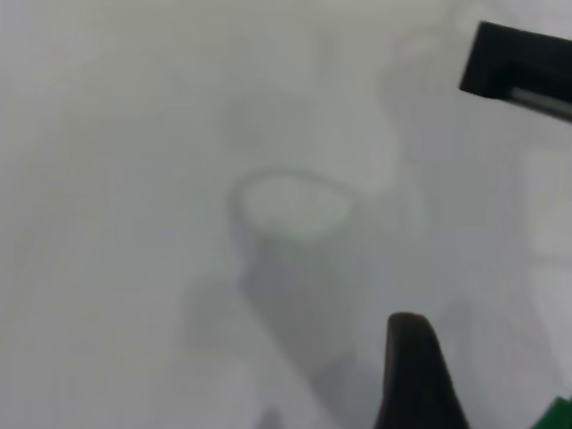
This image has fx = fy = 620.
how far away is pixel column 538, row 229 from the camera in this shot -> about 29.4 cm
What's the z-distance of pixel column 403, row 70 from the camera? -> about 32.8 cm
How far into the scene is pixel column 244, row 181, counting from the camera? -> about 28.4 cm
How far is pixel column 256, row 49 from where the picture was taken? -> about 32.0 cm
